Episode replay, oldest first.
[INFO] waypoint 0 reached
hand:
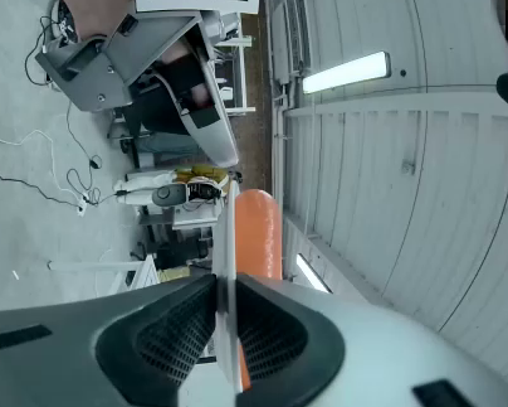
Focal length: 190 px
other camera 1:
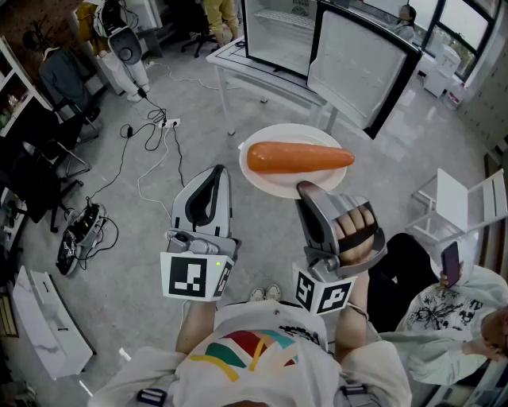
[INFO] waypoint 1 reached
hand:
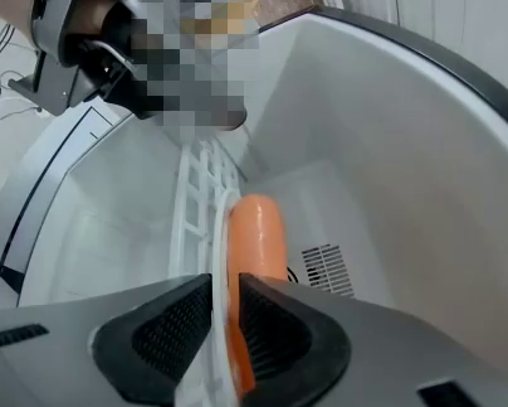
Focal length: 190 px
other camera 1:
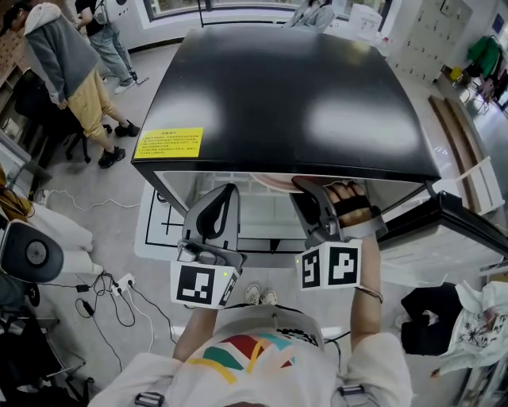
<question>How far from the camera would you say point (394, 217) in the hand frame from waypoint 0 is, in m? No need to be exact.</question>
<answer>1.7 meters.</answer>
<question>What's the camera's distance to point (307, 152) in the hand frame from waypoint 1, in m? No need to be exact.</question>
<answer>0.3 meters.</answer>
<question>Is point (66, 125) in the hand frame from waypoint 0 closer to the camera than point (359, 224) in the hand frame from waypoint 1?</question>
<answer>No.</answer>
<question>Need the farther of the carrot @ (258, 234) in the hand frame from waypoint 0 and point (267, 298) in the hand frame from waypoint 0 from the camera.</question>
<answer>The carrot @ (258, 234) in the hand frame from waypoint 0.</answer>
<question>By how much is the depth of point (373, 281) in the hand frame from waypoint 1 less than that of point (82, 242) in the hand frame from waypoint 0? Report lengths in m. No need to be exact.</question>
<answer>1.1 meters.</answer>
